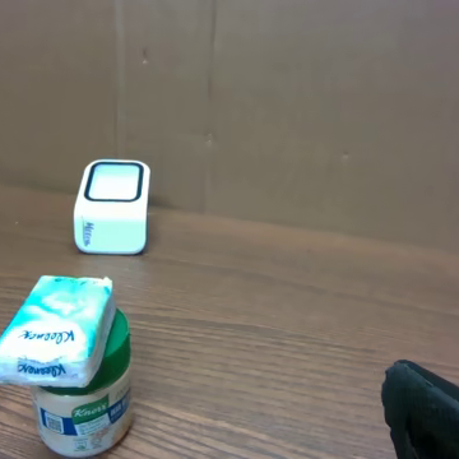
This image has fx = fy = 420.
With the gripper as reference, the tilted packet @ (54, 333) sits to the left.
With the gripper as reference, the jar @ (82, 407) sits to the left.
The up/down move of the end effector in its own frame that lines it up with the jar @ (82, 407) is 130 mm down.
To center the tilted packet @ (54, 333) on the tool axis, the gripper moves 71 mm left and 71 mm down.
